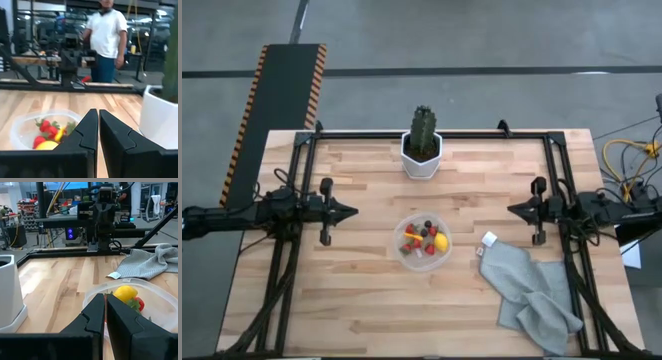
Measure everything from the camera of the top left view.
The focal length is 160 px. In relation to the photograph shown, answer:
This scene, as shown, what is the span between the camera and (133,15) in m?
4.39

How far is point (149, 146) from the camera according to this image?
2.39 inches

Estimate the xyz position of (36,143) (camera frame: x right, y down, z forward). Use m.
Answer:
(-0.112, 0.115, 0.342)

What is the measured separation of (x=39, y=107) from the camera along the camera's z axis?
1.854 feet

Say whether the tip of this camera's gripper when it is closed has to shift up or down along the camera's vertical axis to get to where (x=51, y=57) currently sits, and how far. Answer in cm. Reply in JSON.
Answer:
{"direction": "up", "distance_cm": 14.0}

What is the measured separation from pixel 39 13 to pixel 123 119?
13.087ft

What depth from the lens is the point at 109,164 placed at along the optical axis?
0.08 m

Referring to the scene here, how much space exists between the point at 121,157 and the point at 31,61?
1.77 metres

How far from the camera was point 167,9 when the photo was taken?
14.739 ft

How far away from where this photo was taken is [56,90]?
0.74m

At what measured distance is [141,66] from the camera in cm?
467.0

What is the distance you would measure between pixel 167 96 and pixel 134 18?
15.144 feet

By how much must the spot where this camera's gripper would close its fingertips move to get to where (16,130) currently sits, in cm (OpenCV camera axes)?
(-17.3, 7.5, 25.1)

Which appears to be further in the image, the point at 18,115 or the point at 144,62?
the point at 144,62

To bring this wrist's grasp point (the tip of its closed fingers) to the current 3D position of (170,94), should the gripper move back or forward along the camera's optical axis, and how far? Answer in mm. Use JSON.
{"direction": "forward", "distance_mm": 261}

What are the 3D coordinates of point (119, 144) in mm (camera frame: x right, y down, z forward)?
(12, 22, 65)

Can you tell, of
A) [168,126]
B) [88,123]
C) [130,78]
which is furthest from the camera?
[130,78]

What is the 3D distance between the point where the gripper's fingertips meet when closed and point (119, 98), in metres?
0.63

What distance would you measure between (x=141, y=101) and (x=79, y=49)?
0.35 m

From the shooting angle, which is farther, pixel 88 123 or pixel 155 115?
pixel 155 115

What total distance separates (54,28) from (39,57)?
2.48 metres

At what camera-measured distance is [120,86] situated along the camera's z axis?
33.24 inches

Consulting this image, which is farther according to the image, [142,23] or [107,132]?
[142,23]

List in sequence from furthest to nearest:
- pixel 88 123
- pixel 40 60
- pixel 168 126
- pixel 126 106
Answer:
pixel 40 60 > pixel 126 106 > pixel 168 126 > pixel 88 123

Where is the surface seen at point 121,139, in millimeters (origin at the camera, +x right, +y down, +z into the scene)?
(13, 21, 67)

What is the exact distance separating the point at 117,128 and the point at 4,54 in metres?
0.74

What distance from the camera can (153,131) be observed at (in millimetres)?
372
